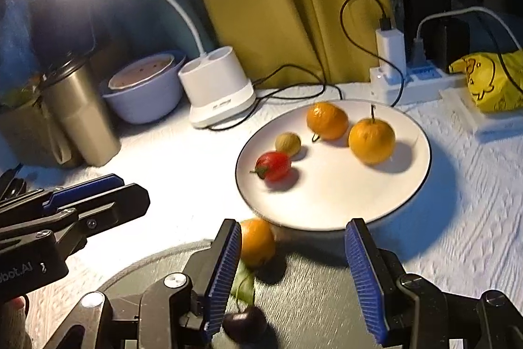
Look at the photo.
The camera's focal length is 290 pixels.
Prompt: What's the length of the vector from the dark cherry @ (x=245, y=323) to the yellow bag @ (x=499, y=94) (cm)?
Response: 30.2 cm.

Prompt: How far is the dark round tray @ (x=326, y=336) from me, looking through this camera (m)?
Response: 0.155 m.

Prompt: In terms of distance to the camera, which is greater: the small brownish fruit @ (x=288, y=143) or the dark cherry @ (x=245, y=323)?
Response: The small brownish fruit.

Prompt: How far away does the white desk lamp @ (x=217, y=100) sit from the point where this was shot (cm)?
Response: 42.1 cm.

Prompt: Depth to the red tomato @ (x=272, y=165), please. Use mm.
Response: 259 mm.

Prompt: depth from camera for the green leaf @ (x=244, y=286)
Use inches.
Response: 7.6 in.

